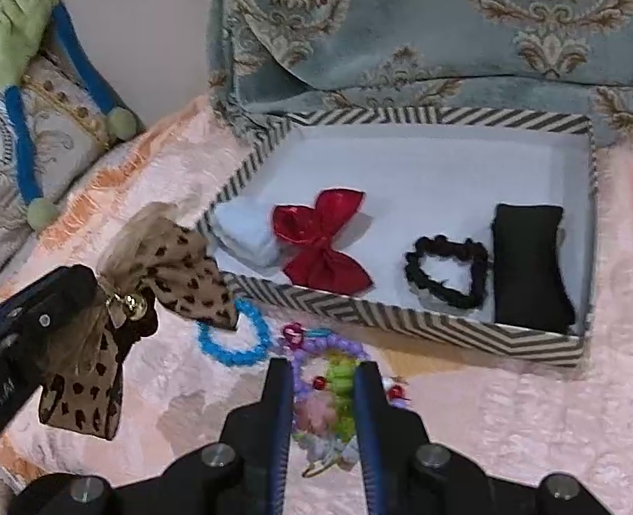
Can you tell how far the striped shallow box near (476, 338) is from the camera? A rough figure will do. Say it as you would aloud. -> Twenty-three centimetres
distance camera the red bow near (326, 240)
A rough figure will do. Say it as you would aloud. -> Thirty-three centimetres
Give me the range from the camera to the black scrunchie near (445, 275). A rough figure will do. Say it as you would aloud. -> Thirty centimetres
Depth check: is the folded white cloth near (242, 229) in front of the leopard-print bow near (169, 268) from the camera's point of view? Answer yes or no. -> No
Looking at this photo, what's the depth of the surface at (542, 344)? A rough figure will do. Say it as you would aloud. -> Twenty-one centimetres
